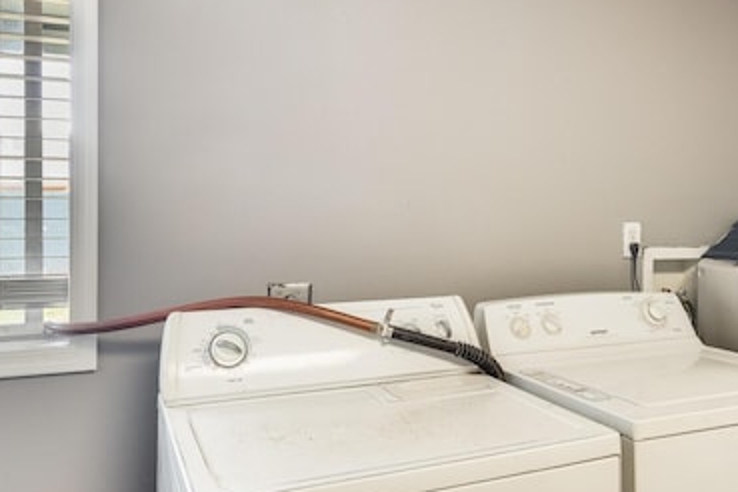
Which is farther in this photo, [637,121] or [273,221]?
[637,121]

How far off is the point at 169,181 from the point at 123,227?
15 cm

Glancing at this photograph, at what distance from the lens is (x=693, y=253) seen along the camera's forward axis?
2198 mm

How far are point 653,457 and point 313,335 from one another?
2.56 feet

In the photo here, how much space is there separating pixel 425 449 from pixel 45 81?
1.19m

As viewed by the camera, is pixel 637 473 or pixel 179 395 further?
pixel 179 395

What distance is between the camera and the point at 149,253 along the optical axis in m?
1.68

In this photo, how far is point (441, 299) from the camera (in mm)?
1754

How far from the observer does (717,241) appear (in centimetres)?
226

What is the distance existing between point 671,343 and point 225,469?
1.33m

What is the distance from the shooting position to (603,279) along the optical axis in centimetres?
212

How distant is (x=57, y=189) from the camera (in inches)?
63.9

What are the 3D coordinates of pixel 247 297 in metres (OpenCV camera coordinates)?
(-0.30, 0.12, 1.71)

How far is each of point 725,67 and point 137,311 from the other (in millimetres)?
2049

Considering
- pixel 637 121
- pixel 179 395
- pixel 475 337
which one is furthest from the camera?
pixel 637 121

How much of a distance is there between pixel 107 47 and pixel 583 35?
4.52 feet

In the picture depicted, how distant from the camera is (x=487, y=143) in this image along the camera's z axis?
6.44 ft

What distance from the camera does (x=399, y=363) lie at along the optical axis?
1644 millimetres

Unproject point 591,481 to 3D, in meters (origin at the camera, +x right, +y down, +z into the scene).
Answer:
(0.39, 0.41, 1.18)

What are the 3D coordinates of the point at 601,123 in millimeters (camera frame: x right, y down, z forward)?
(748, -397, 2099)

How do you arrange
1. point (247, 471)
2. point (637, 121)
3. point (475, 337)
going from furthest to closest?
point (637, 121) > point (475, 337) > point (247, 471)

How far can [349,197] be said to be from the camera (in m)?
1.83
